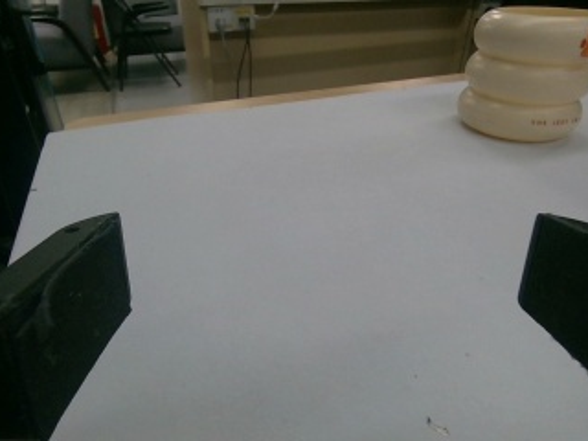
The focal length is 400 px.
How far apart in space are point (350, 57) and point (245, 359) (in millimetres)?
1723

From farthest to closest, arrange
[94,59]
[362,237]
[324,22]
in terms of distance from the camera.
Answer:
[94,59] > [324,22] > [362,237]

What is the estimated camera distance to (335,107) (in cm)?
44.4

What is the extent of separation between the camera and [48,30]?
2.659m

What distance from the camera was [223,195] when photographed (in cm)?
27.5

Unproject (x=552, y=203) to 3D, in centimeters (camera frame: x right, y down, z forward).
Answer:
(17.3, -1.2, 27.2)

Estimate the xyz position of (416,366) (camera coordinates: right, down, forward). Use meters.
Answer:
(0.049, 0.059, 0.161)

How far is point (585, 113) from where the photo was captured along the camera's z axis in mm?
429

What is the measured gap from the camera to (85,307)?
7.2cm

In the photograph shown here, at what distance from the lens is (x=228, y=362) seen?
6.32 inches

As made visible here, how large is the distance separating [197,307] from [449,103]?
0.389 m

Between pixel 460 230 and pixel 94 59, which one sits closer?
pixel 460 230

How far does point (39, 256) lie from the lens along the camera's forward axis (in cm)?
6.8

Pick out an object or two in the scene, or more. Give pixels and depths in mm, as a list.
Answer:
- cup [537, 76]: 323 mm

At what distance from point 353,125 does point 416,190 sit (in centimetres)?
13.2

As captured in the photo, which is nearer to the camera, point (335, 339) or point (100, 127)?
point (335, 339)

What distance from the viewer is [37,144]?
49.48 inches

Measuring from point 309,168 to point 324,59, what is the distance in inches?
58.57
